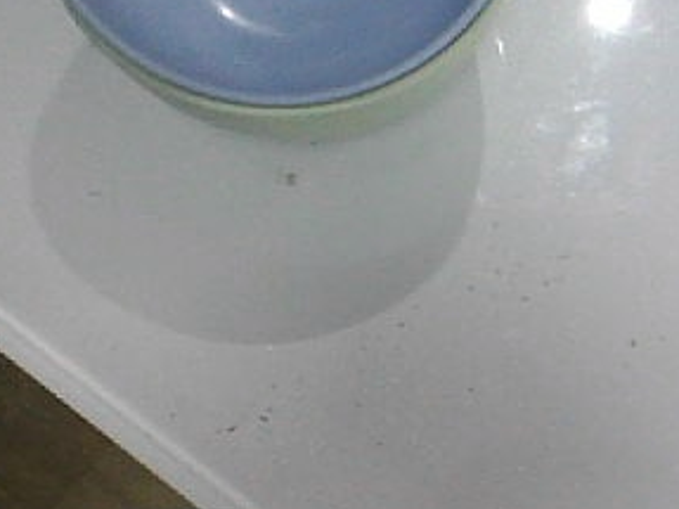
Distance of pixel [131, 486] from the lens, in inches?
42.3
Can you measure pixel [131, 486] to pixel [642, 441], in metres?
0.797
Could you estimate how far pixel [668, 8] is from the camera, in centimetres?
40.0
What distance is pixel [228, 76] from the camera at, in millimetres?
370
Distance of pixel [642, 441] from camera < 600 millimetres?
Yes
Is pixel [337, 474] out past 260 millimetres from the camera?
Yes
